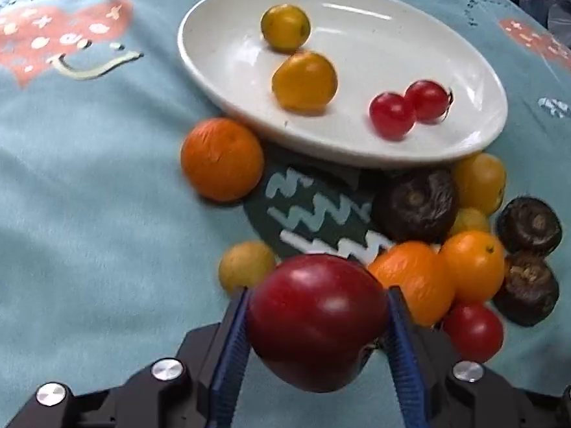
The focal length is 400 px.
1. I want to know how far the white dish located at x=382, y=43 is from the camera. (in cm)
The camera is 36 cm from the white dish located at x=382, y=43.
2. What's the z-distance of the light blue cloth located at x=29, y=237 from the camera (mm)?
166 mm or so.
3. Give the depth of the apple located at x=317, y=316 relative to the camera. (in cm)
Depth: 9 cm.
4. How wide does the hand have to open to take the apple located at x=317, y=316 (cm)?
It measures about 4 cm.
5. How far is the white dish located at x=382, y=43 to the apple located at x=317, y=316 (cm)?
It's about 32 cm.
